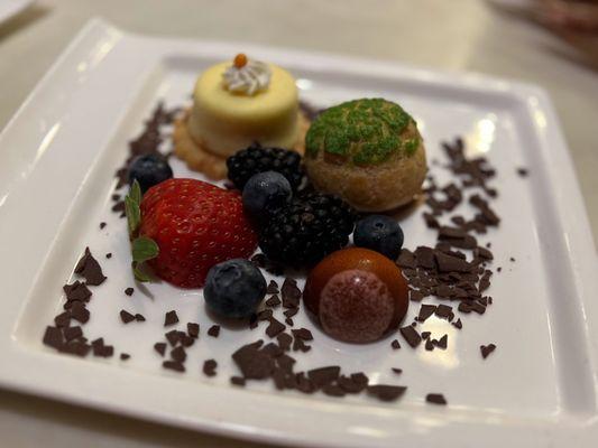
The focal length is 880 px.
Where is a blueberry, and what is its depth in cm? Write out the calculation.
Position in the image: (235, 288)
Opposite edges: (205, 301), (263, 276)
Span in pixels = √((263 - 205)² + (301 - 276)²) = 63 px
Actual span ≈ 1.7 cm
Distance = focal length × actual span / span in pixels = 880 × 1.7 / 63 = 23.7 cm
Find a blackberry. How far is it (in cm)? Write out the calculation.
Position in the image: (307, 230)
Opposite edges: (261, 249), (353, 211)
Span in pixels = √((353 - 261)² + (249 - 211)²) = 100 px
Actual span ≈ 2.8 cm
Distance = focal length × actual span / span in pixels = 880 × 2.8 / 100 = 24.6 cm
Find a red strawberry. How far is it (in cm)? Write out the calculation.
Position in the image: (194, 229)
Opposite edges: (141, 214), (256, 246)
Span in pixels = √((256 - 141)² + (246 - 214)²) = 119 px
Actual span ≈ 3.3 cm
Distance = focal length × actual span / span in pixels = 880 × 3.3 / 119 = 24.4 cm
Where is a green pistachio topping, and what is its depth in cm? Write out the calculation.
Position in the image: (361, 131)
Opposite edges: (305, 136), (417, 138)
Span in pixels = √((417 - 305)² + (138 - 136)²) = 112 px
Actual span ≈ 3.3 cm
Distance = focal length × actual span / span in pixels = 880 × 3.3 / 112 = 25.9 cm
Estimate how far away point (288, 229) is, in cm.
24.1
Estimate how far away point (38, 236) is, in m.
0.247
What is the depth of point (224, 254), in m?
0.248
